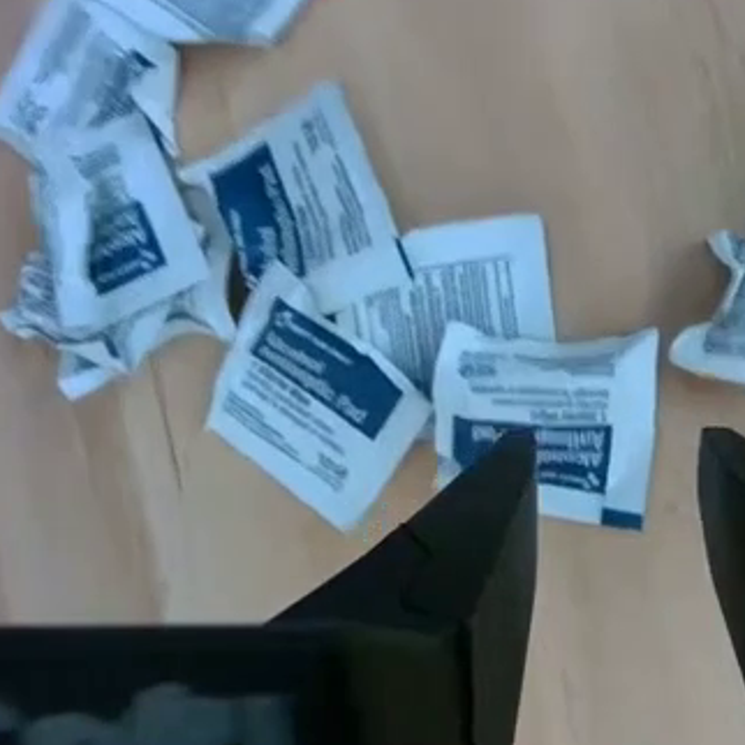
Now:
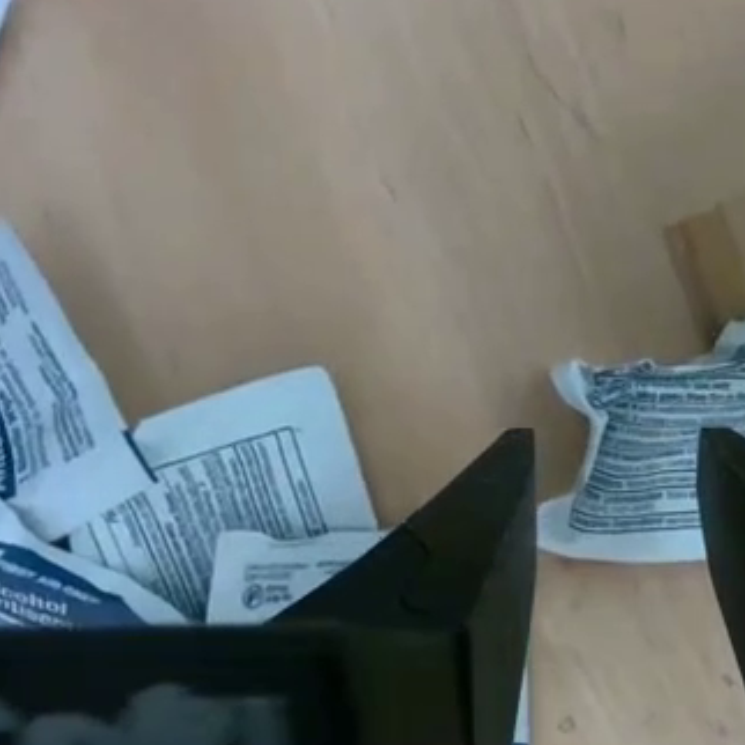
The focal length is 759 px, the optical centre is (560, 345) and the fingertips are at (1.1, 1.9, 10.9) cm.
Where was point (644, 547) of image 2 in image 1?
out of view
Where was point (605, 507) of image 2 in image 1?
[732, 337]
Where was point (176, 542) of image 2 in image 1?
[410, 329]
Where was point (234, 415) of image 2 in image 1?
[469, 241]
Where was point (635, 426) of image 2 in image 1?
out of view
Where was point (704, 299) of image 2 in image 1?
out of view
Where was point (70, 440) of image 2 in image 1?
[353, 240]
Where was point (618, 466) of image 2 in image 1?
out of view
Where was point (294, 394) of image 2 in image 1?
[514, 232]
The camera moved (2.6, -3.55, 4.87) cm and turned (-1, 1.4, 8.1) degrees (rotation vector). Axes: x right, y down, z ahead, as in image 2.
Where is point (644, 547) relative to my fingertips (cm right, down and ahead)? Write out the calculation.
In image 1: out of view, so can't triangulate
Estimated depth ≈ 12.3 cm
Right of the camera = (x − centre x) × depth ÷ focal length = (644 − 560) × 12.3 ÷ 759 = 1.4 cm
Down from the camera = (y − centre y) × depth ÷ focal length = (547 − 345) × 12.3 ÷ 759 = 3.3 cm
Offset = (right, down, depth) − fingertips = (1.4, 3.3, 12.3) − (1.1, 1.9, 10.9) = (0.3, 1.4, 1.4) cm
Between the fingers? no
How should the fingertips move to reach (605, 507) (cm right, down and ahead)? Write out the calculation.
In image 1: (732, 337)
Lens distortion: small
With the camera's turn undone = (732, 337) rotated by (1, -1.4, -8.1) degrees = (709, 301)
Shift in y = 301 − 507 = -206 px
Pixels from centre = 301 − 345 = -44 px
Depth = (focal length × move down − pixels from centre × move ahead) ÷ shift = (759 × (-3.55) − (-44) × 4.87) ÷ (-206) = (-2694.45 − (-214.28)) ÷ (-206) = -2480.17 ÷ (-206) = 12.0 cm
Right of the camera = (x − centre x) × depth ÷ focal length = (605 − 560) × 12.0 ÷ 759 = 0.7 cm
Down from the camera = (y − centre y) × depth ÷ focal length = (507 − 345) × 12.0 ÷ 759 = 2.6 cm
Offset = (right, down, depth) − fingertips = (0.7, 2.6, 12.0) − (1.1, 1.9, 10.9) = (-0.4, 0.7, 1.1) cm
Between the fingers? maybe
